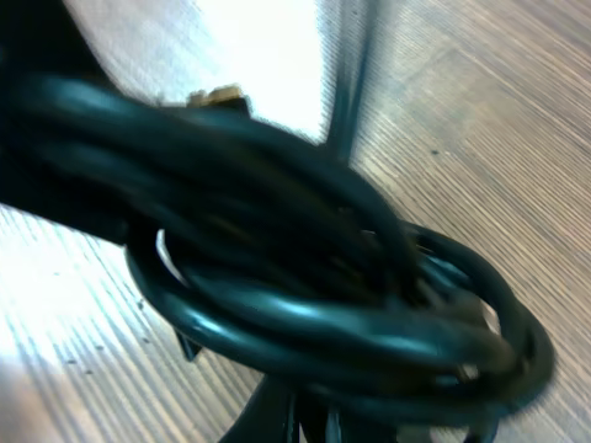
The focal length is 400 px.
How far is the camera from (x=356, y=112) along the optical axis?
24.7 centimetres

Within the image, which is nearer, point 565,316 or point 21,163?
point 21,163

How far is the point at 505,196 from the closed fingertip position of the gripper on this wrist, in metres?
0.179

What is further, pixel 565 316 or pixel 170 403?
pixel 170 403

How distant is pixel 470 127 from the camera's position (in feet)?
0.764

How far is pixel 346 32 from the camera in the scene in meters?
0.259

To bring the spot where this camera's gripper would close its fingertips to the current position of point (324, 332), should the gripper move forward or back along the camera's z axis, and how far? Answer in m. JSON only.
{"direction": "back", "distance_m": 0.034}

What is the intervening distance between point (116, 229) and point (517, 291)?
209 mm

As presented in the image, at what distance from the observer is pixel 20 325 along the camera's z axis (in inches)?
10.31

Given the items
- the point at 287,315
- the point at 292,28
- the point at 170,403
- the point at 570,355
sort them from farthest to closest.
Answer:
the point at 292,28
the point at 170,403
the point at 570,355
the point at 287,315

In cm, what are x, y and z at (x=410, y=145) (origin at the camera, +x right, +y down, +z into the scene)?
(7.0, -4.6, 23.7)

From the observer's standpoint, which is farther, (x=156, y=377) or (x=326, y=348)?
(x=156, y=377)

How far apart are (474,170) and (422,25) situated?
101 mm

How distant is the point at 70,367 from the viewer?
0.251 metres

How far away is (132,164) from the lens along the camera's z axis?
56 mm

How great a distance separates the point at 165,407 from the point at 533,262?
0.225 m

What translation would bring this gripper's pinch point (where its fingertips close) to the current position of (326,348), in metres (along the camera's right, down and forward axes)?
(0.001, -0.015, -0.032)

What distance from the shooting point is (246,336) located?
6.2cm

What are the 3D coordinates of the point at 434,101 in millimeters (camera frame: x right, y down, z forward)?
(85, -73, 240)

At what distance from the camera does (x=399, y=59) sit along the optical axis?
24.9 centimetres

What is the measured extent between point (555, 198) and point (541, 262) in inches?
1.49

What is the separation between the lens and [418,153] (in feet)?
0.774

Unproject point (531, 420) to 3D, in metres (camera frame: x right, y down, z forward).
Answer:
(0.122, 0.103, 0.200)

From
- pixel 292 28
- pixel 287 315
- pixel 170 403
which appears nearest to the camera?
pixel 287 315

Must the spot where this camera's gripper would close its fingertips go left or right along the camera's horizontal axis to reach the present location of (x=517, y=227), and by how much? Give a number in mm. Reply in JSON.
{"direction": "right", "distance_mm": 121}

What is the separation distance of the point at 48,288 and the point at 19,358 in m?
0.046

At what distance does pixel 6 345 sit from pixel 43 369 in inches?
1.25
